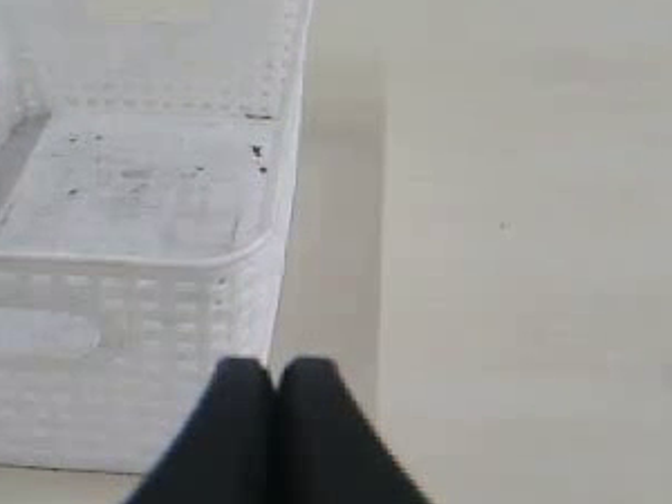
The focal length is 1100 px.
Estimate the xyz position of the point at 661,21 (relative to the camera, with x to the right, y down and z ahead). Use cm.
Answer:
(16.5, -11.8, 57.0)

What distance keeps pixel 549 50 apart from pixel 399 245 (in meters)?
0.17

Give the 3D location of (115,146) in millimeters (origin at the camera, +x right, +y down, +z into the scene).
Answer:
(-96, -46, 475)

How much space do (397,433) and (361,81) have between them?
21.9cm

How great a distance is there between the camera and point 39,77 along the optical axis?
0.48 m

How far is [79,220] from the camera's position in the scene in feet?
1.43

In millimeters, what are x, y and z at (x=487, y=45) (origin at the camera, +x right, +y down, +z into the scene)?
(75, -103, 552)

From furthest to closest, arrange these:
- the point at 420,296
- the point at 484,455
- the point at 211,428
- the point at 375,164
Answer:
1. the point at 375,164
2. the point at 420,296
3. the point at 484,455
4. the point at 211,428

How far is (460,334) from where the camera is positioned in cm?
39.1

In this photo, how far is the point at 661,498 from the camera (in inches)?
13.43

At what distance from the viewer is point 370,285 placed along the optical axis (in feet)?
1.34

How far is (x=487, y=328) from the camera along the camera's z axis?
0.40 m

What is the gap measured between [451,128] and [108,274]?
0.822 ft

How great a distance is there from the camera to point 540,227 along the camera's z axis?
17.28 inches

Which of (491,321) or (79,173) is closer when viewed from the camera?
(491,321)

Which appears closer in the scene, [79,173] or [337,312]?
[337,312]

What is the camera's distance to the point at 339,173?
0.47m

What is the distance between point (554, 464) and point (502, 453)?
0.01 meters

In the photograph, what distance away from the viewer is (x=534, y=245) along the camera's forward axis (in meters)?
0.43

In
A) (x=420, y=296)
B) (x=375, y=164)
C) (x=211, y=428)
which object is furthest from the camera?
(x=375, y=164)

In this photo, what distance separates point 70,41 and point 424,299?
192 mm
